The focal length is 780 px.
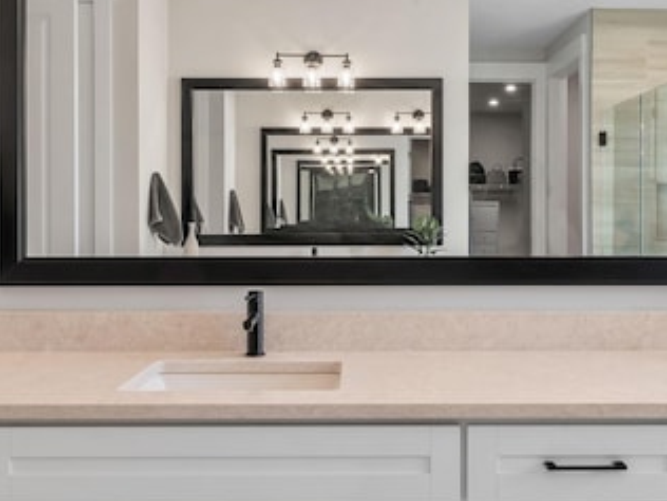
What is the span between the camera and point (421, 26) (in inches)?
80.2

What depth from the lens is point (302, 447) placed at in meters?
1.49

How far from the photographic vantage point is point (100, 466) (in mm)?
1502

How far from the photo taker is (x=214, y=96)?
2.06 metres

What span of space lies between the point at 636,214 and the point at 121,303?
1.38 meters

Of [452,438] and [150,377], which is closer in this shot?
[452,438]

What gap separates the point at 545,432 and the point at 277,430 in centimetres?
51

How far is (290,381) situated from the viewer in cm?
195

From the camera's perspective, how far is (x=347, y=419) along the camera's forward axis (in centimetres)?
149

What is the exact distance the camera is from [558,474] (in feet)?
4.85

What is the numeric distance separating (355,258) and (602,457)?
84cm

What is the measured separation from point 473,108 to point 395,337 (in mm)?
634

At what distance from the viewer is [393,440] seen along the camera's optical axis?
1486 mm

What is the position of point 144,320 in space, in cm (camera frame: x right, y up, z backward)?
(-49, -18, -208)

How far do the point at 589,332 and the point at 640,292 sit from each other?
0.18m

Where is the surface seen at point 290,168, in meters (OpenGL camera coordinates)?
(-0.11, 0.22, -2.06)

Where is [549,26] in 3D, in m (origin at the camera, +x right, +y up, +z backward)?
(0.57, 0.59, -2.02)

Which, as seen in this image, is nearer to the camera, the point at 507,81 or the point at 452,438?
the point at 452,438

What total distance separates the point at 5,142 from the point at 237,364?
0.84 m

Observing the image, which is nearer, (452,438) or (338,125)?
(452,438)

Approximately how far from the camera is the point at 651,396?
1.51 meters
